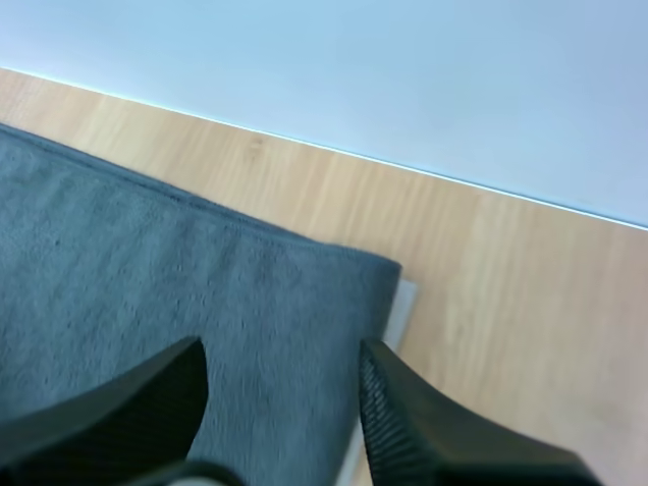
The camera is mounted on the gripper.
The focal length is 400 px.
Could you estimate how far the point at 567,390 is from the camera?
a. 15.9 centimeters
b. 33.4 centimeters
a
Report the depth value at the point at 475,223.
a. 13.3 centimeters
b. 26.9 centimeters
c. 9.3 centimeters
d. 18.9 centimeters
d
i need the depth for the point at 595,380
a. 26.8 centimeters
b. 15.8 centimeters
b
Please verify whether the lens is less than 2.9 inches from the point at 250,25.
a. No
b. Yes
a
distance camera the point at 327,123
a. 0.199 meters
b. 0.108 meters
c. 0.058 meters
a
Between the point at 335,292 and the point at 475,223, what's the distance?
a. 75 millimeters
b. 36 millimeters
a
